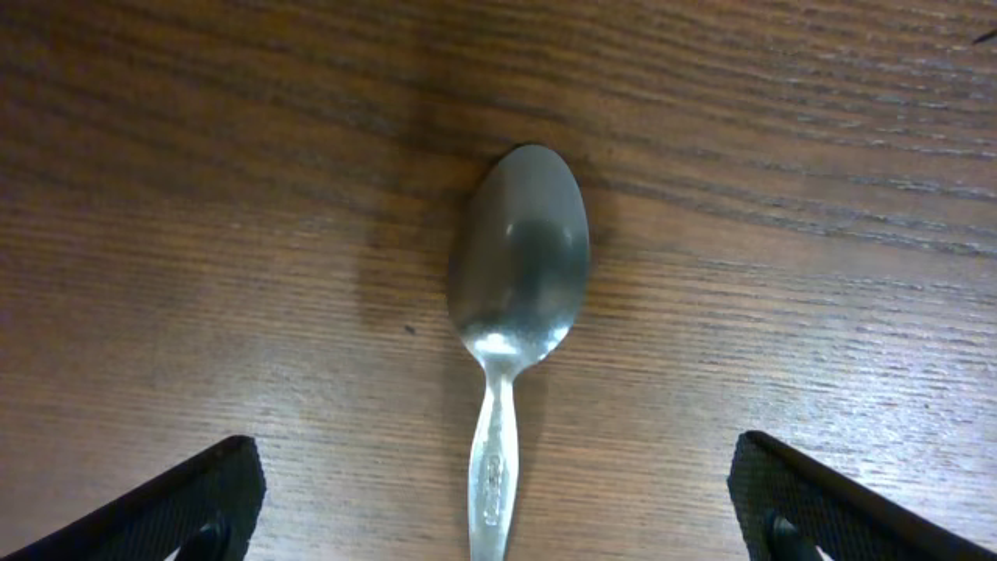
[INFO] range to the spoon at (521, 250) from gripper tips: 4 cm.
